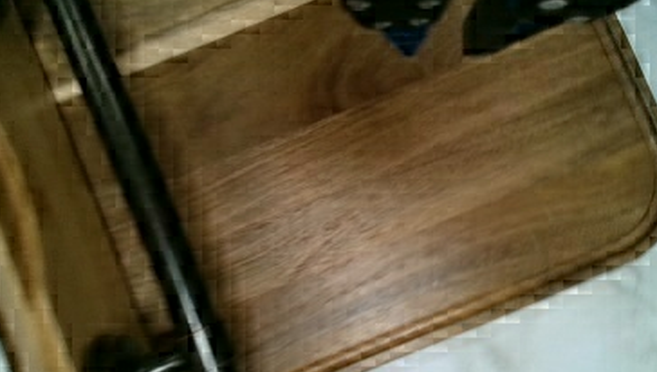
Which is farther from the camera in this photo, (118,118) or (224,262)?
(224,262)

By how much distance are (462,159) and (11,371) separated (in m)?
0.29

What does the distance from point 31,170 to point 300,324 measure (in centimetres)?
17.0

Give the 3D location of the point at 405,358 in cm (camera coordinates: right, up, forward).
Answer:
(4.7, -10.5, 33.9)

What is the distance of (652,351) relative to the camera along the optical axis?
334mm

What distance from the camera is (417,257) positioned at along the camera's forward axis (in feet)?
1.11

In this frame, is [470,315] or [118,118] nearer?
[118,118]

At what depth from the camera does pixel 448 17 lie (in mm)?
352

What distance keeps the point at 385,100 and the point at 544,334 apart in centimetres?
17.3

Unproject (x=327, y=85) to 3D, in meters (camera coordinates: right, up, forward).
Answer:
(-0.001, 0.063, 0.351)

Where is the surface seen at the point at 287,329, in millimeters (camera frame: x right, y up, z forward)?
(-25, -87, 338)

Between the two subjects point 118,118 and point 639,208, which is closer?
point 118,118

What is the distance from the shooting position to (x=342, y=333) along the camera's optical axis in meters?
0.34

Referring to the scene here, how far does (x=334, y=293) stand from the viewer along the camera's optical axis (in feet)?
1.11

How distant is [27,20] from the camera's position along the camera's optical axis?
14.08 inches

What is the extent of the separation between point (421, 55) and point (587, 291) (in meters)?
0.18

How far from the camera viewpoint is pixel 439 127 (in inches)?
13.58

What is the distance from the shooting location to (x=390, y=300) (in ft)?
1.11

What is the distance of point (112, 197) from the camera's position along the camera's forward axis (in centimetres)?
34.8

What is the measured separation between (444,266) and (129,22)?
251 mm
